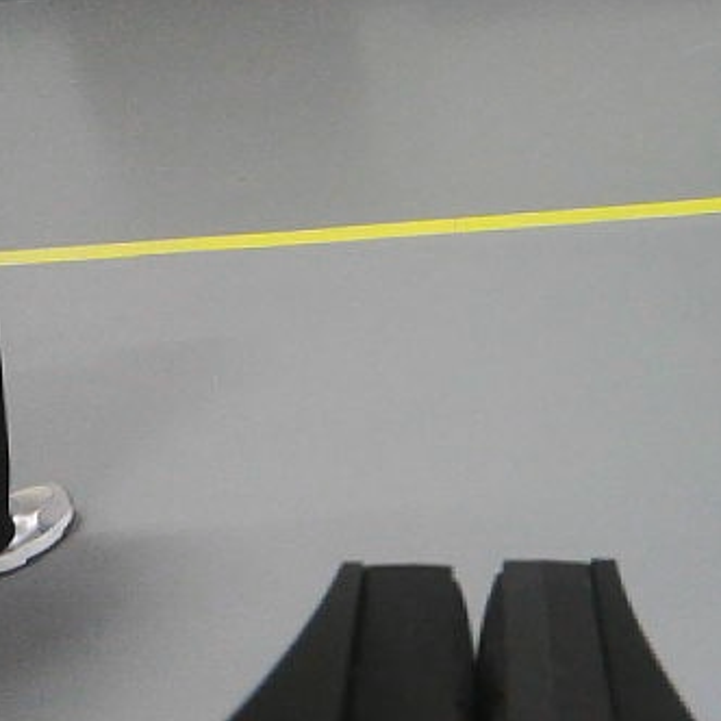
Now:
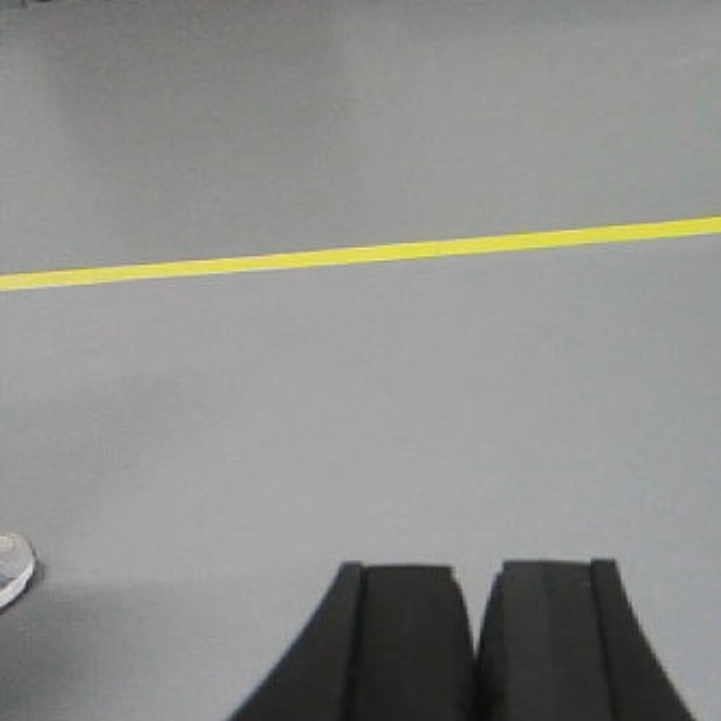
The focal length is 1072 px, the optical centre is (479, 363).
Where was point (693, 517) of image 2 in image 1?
[697, 475]
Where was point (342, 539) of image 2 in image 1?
[358, 498]
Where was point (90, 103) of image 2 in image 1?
[118, 88]
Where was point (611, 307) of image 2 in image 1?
[621, 281]
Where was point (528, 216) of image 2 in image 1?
[542, 195]
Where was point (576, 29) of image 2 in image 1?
[591, 18]
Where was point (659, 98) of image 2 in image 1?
[671, 85]
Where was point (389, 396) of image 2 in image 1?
[408, 362]
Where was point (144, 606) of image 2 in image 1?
[176, 553]
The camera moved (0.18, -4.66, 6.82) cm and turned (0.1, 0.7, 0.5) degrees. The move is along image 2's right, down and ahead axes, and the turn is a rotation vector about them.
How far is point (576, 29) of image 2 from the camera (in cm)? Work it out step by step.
Same point in image 1: (591, 18)
Lens distortion: small
Corrected for the turn = (591, 18) rotated by (-0.1, -0.7, -0.5) degrees = (575, 20)
Parallax in y = 20 − 29 = -9 px, too small to triangulate
Depth ≈ 273.2 cm
